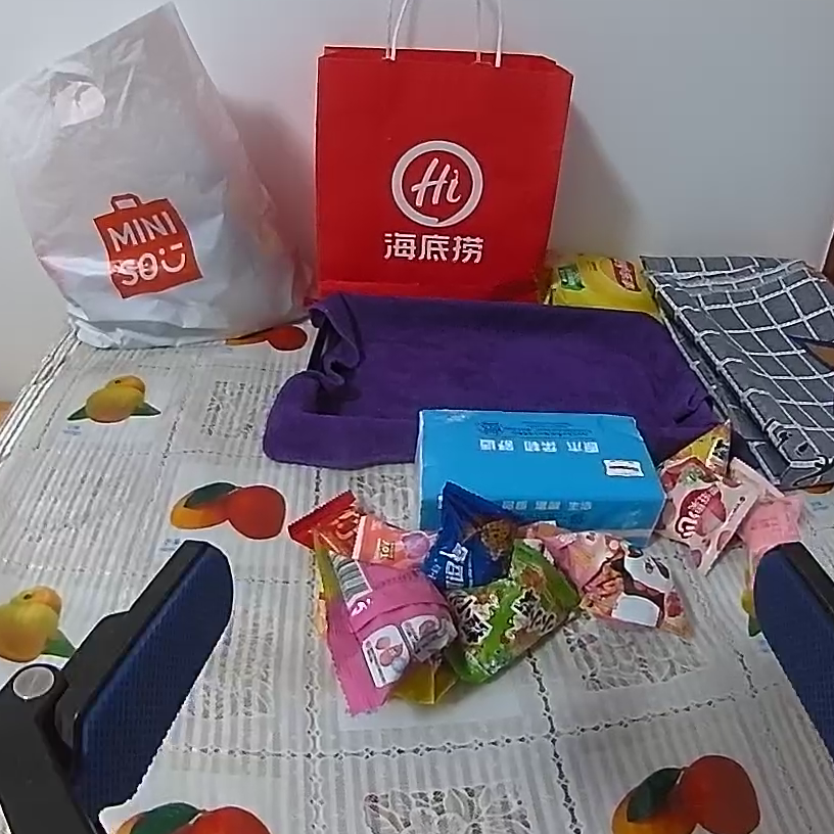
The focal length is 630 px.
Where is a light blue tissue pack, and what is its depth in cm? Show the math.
Position in the image: (538, 476)
Edge pixels: (418, 468), (660, 483)
Apparent size = sqrt((660 - 418)**2 + (483 - 468)**2) = 242 px
Actual size ~ 15.3 cm
Distance = focal length * actual size / apparent size = 630 * 15.3 / 242 = 39.8 cm
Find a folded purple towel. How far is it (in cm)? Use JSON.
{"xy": [487, 364], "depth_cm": 58.9}
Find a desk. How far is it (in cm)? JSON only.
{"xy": [405, 814], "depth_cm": 24.3}
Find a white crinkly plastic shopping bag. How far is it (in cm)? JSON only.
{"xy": [139, 190], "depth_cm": 45.9}
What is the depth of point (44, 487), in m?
0.38
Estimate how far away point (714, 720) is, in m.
0.30
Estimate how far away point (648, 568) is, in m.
0.33
